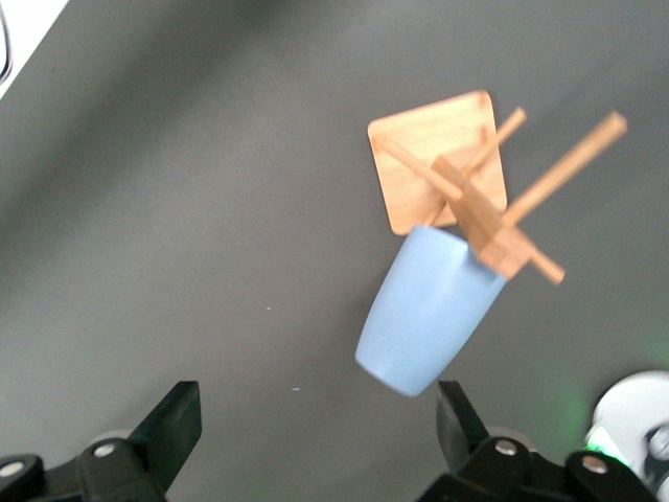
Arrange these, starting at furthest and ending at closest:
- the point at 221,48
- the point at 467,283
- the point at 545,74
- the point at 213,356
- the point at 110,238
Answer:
the point at 213,356 → the point at 110,238 → the point at 221,48 → the point at 545,74 → the point at 467,283

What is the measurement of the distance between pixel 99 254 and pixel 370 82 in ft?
1.679

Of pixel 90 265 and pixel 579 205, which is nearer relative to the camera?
pixel 579 205

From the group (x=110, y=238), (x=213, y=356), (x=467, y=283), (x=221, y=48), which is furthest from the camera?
(x=213, y=356)

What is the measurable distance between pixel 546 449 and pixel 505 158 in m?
0.507

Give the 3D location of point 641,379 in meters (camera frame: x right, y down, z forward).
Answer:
(0.460, 0.191, 0.606)

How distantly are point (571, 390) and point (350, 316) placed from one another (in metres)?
0.376

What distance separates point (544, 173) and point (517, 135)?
6.3 centimetres

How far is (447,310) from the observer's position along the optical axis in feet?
0.864

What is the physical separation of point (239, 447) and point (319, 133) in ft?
1.978

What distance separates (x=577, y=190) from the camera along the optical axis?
543mm

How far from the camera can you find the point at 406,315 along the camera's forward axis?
27.2cm

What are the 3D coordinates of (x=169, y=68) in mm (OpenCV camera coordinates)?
(-231, -254, 554)

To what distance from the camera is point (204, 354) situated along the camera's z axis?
0.709 m

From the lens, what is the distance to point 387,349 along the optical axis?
275 mm

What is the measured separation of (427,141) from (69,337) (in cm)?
70.8

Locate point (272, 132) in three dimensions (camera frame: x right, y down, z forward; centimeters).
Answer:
(-9.1, -16.8, 56.6)

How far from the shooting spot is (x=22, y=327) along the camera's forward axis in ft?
2.423

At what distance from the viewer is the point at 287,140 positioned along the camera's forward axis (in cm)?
56.7

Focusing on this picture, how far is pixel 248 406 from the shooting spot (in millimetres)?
738

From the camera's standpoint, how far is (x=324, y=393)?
707 millimetres

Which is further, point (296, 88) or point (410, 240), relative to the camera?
point (296, 88)

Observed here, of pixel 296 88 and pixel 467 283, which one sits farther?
pixel 296 88
